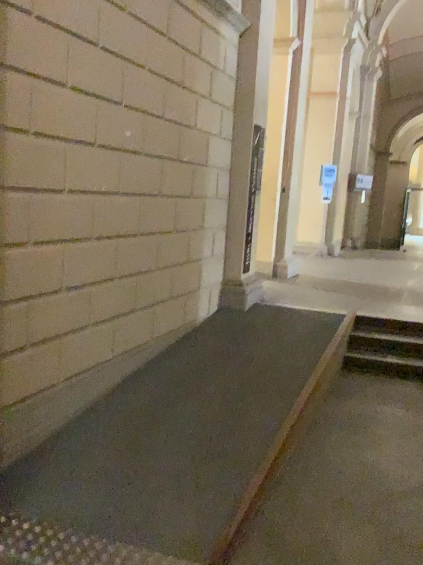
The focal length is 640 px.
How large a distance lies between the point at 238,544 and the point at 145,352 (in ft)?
7.43

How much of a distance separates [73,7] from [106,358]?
215cm

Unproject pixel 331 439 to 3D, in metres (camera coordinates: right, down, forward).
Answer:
(0.77, 1.01, 4.08)

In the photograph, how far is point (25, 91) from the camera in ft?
10.4

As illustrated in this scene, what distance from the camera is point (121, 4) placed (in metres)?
3.99

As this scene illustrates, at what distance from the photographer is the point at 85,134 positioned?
3696mm

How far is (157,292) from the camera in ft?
16.3

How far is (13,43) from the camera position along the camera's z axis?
3.03m

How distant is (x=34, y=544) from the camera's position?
265cm

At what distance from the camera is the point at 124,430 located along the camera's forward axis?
3728 millimetres

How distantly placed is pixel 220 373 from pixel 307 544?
1940mm

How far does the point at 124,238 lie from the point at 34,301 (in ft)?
3.56

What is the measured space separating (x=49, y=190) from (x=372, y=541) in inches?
93.6

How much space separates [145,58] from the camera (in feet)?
14.4

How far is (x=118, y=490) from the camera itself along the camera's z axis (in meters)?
3.11

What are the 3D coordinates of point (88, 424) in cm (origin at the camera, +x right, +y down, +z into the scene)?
(-73, 85, 378)

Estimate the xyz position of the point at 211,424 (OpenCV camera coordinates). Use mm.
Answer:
(-1, 865, 3866)
